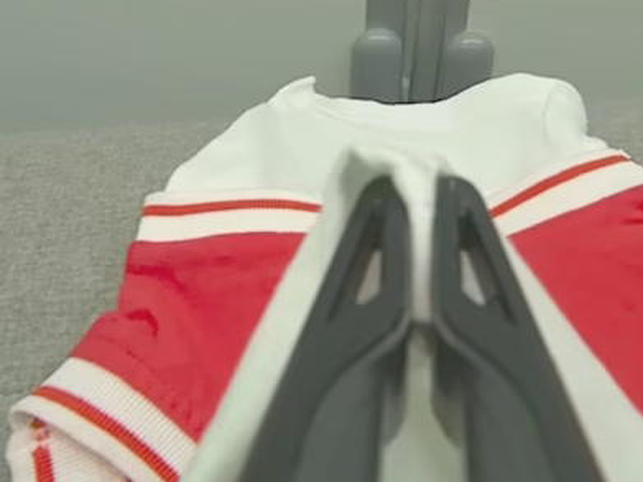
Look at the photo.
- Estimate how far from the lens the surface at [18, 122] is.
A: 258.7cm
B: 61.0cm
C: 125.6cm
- B
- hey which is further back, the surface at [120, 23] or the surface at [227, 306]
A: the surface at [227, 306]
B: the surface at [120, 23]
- B
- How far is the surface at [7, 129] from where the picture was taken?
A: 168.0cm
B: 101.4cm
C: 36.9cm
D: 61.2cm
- D
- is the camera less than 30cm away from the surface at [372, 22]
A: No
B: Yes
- A
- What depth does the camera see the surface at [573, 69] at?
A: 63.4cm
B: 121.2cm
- A
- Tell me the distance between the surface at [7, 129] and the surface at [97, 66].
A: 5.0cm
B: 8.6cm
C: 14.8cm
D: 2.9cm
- B
